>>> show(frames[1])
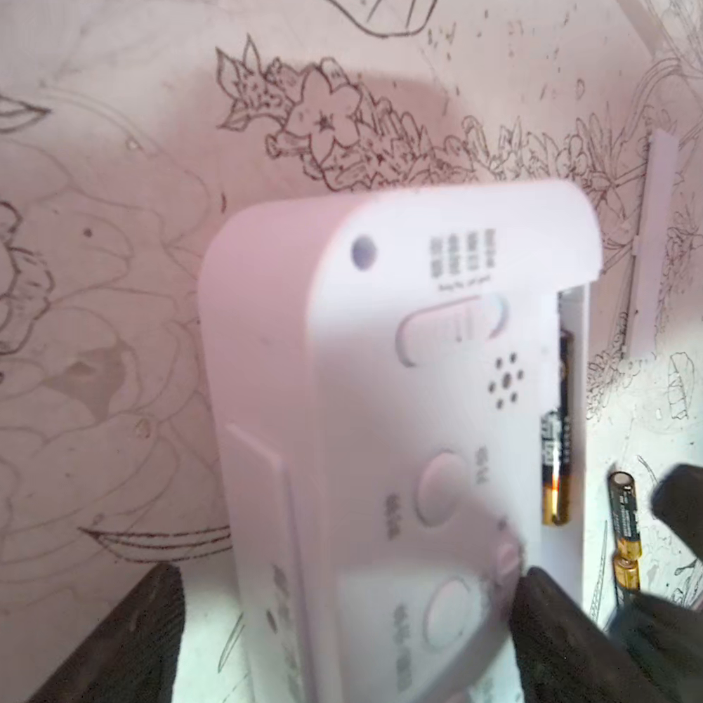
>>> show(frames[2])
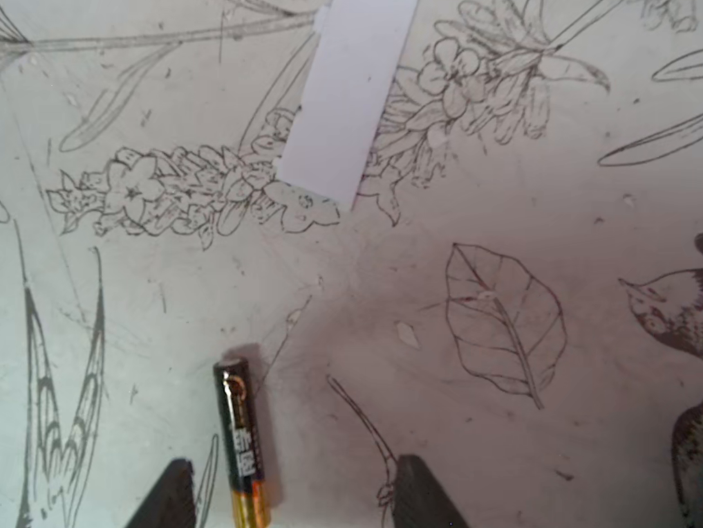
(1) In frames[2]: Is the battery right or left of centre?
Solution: Left.
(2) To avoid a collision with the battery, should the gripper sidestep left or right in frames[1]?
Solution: Left.
